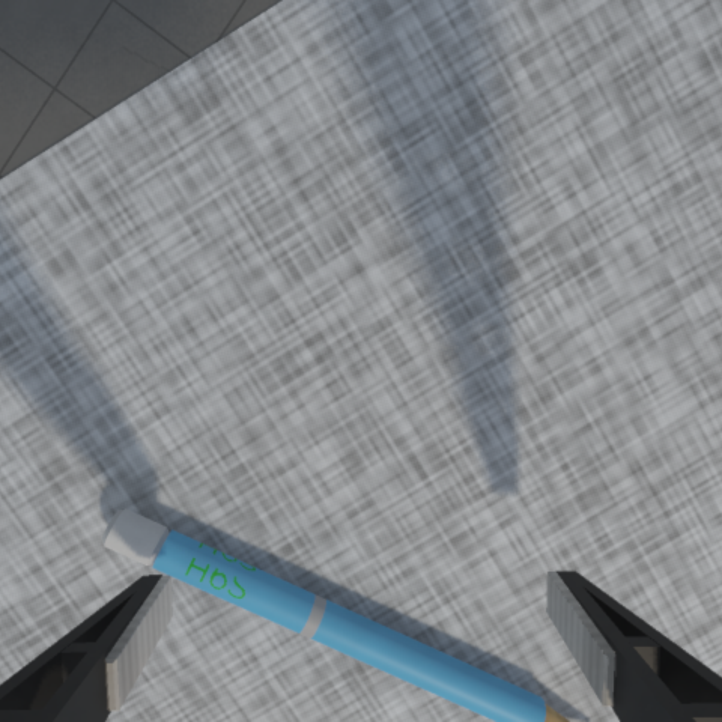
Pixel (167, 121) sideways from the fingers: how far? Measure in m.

Left by 0.034 m.

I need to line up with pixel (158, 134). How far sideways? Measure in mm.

Left by 36 mm.

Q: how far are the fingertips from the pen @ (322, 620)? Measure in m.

Roughly 0.016 m.

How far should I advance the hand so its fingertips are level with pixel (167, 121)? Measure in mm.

Roughly 15 mm.

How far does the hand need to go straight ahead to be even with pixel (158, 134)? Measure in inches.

Roughly 0.6 in.

